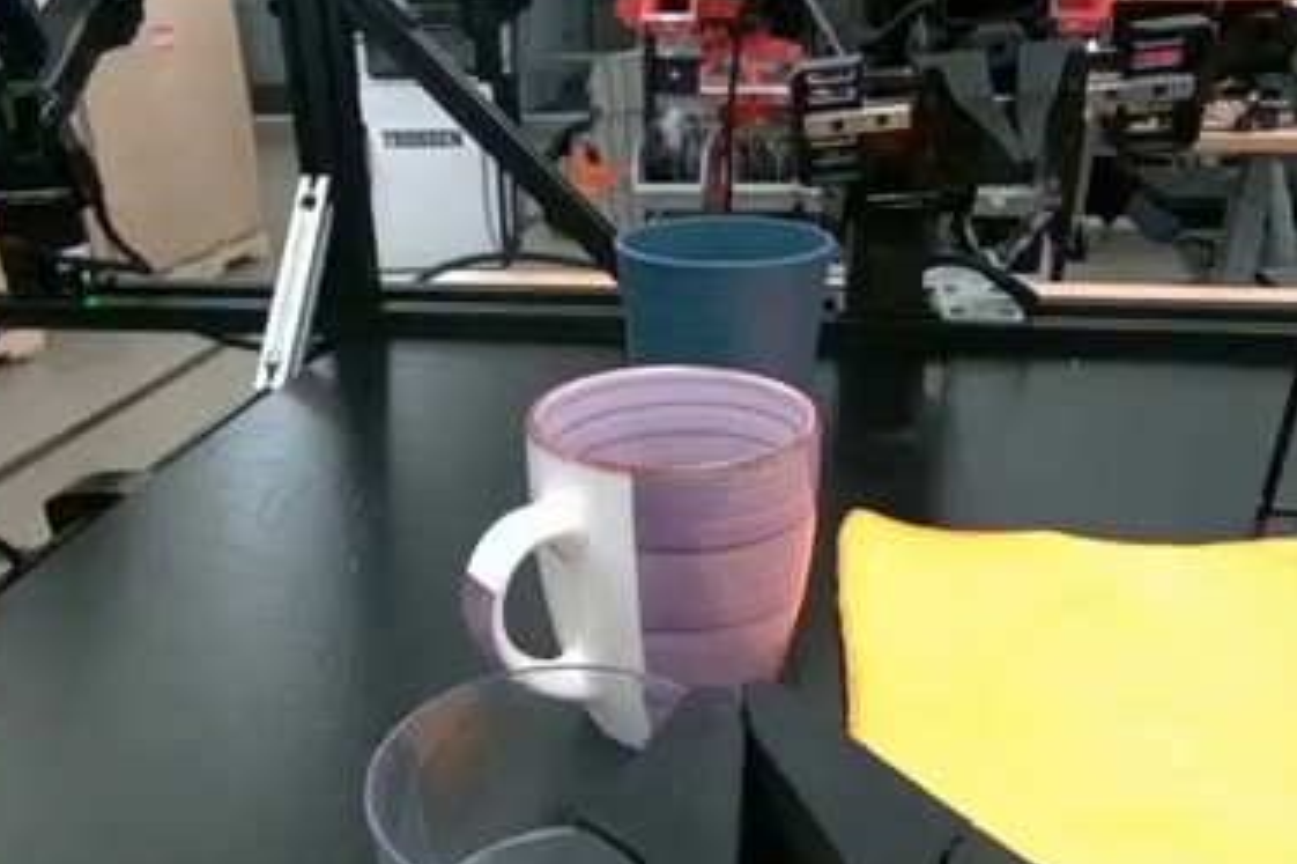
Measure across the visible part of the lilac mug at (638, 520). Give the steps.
Real size ≈ 8.4 cm
Edge pixels: (522, 509), (812, 537)
Size in pixels = sqrt((812 - 522)^2 + (537 - 509)^2) = 291 px
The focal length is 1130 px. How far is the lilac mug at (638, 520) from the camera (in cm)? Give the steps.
Depth = focal length * real size / size in pixels = 1130 * 8.4 / 291 = 32.6 cm
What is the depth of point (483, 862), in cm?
24.2
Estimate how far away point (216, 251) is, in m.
3.769
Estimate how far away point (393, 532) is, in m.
0.493
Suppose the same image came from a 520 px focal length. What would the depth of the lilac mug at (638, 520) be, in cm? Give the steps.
Depth = focal length * real size / size in pixels = 520 * 8.4 / 291 = 15.0 cm
